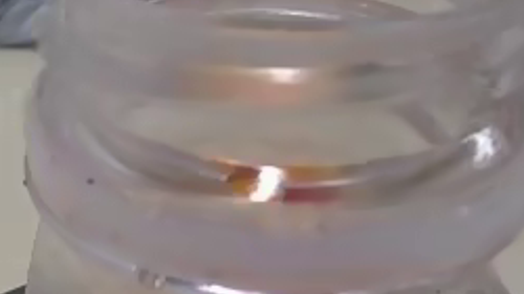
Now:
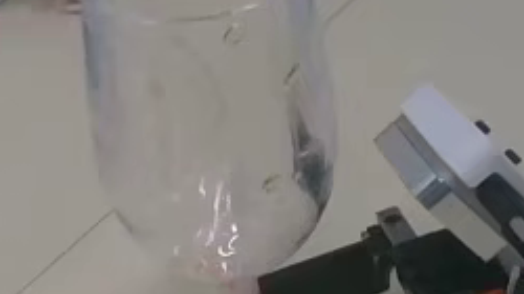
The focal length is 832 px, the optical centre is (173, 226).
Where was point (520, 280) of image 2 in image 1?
on the gripper
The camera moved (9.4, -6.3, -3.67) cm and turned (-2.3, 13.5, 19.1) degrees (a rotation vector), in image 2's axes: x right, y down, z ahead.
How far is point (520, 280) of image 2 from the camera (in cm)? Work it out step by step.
Same point in image 1: it moves with the camera, so can't triangulate
Depth ≈ 10.3 cm
